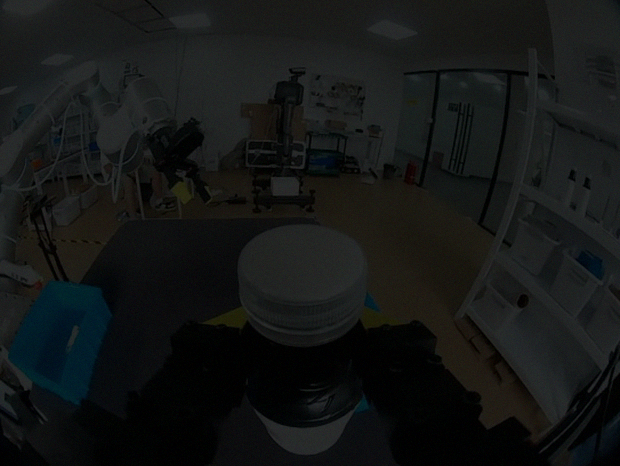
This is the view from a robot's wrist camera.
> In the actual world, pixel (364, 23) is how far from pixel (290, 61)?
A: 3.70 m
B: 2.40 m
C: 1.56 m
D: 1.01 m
C
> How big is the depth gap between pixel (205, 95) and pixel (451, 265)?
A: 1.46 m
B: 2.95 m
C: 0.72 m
A
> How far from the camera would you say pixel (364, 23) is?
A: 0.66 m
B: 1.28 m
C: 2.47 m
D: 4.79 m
C
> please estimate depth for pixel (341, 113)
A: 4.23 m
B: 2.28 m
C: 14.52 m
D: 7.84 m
A
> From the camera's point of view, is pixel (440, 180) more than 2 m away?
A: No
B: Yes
B
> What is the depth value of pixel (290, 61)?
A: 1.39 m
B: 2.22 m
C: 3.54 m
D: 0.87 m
C
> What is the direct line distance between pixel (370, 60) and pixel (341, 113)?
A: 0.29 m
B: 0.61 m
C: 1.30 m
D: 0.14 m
C
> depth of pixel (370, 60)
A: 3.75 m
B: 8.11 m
A
